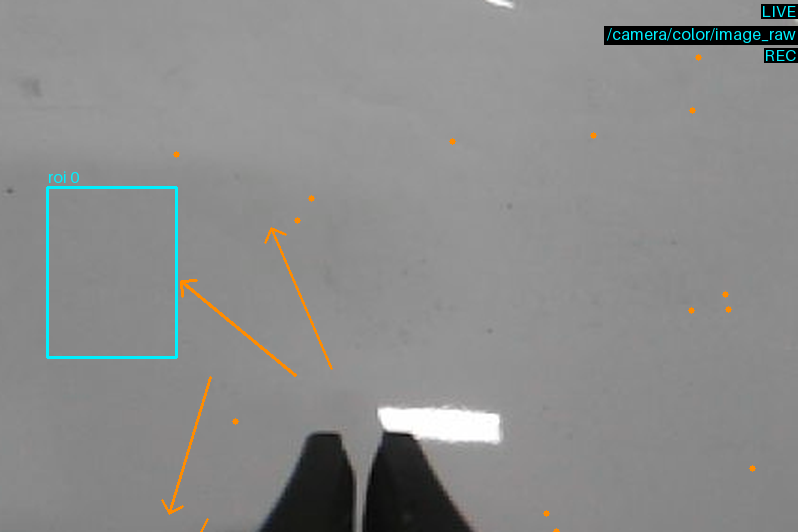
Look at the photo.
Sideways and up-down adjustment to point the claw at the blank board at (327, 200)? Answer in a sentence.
Adjust 0.01 metres left and 0.02 metres up.

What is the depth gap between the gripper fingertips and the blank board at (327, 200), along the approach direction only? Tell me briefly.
0.05 metres.

